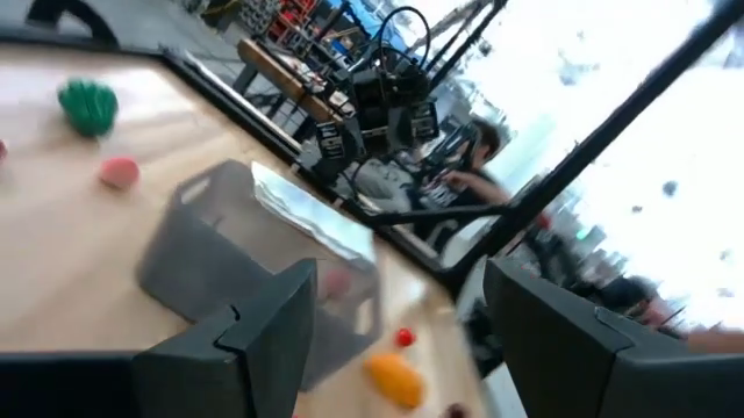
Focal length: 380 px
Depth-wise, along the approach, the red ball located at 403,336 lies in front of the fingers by 31 centimeters.
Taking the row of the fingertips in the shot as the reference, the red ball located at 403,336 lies below it.
